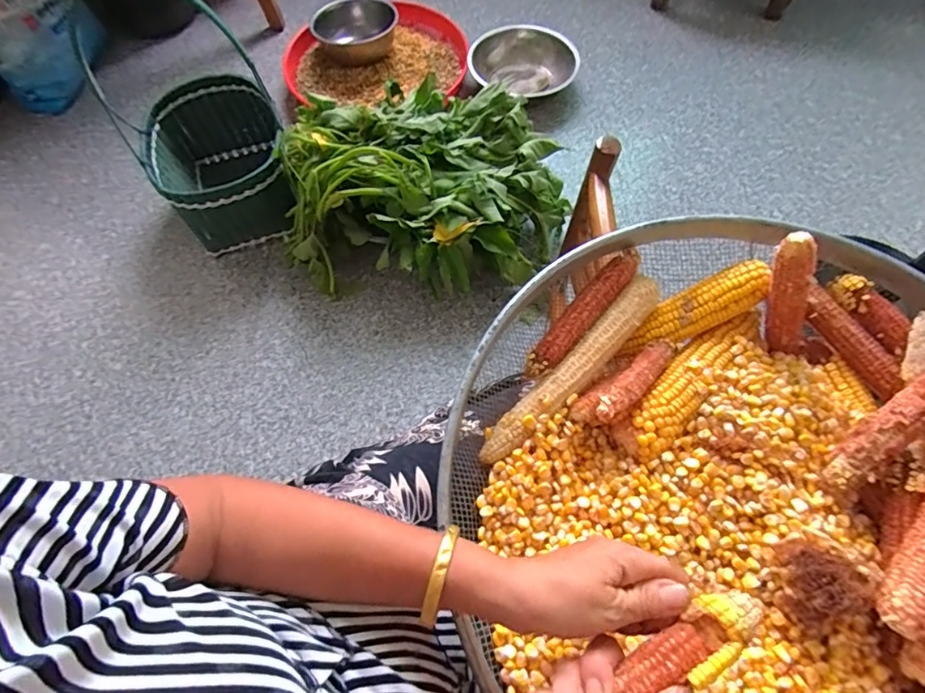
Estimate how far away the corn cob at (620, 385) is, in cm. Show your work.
Opposite edges: (575, 420), (673, 345)
Physical size ≈ 11.3 cm
Size in the image = √((673 - 575)² + (420 - 345)²) = 123 px
Focal length ≈ 470 px
Distance = focal length × physical size / size in the image = 470 × 11.3 / 123 = 43.2 cm
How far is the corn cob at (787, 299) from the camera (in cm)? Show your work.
Opposite edges: (799, 231), (779, 351)
Physical size ≈ 11.1 cm
Size in the image = √((799 - 779)² + (351 - 231)²) = 122 px
Distance = focal length × physical size / size in the image = 470 × 11.1 / 122 = 42.8 cm
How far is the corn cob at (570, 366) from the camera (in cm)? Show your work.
Opposite edges: (657, 283), (485, 464)
Physical size ≈ 23.1 cm
Size in the image = √((657 - 485)² + (464 - 283)²) = 250 px
Distance = focal length × physical size / size in the image = 470 × 23.1 / 250 = 43.4 cm
